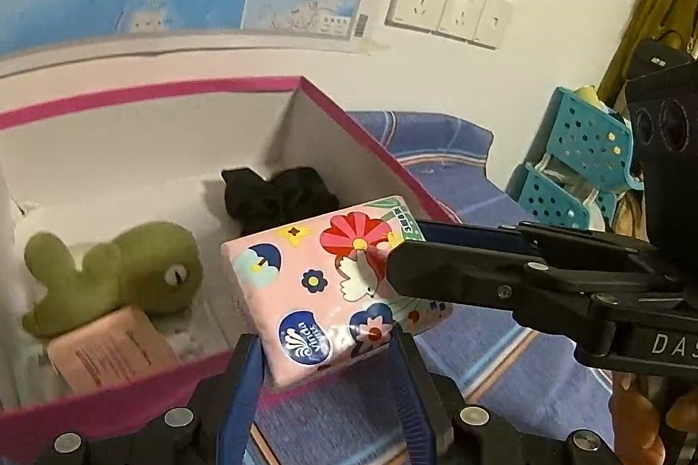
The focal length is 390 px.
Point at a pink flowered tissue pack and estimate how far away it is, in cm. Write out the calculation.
Location: (327, 284)
Endpoints: (312, 217), (364, 357)
Span in pixels = √((364 - 312)² + (357 - 217)²) = 149 px
Actual span ≈ 5.2 cm
Depth = focal length · actual span / span in pixels = 390 · 5.2 / 149 = 13.6 cm
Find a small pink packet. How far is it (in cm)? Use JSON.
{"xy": [111, 356], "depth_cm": 18.2}
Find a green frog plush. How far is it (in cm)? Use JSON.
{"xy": [120, 275], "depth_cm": 21.0}
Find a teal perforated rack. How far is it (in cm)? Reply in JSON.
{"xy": [571, 162], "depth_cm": 76.0}
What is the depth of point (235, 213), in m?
0.31
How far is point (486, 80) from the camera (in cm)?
56.6
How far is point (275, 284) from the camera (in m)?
0.12
